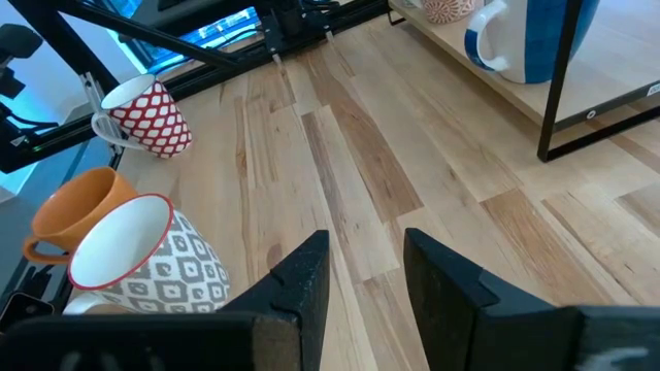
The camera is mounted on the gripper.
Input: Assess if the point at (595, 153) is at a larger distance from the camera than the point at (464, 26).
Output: No.
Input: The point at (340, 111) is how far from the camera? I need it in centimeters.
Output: Roughly 46.2 centimetres.
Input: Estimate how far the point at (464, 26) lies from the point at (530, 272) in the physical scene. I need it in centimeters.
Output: Roughly 32.3 centimetres.
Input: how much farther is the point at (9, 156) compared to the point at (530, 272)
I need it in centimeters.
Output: Roughly 39.3 centimetres.
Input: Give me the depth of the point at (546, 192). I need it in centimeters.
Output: Roughly 28.8 centimetres.
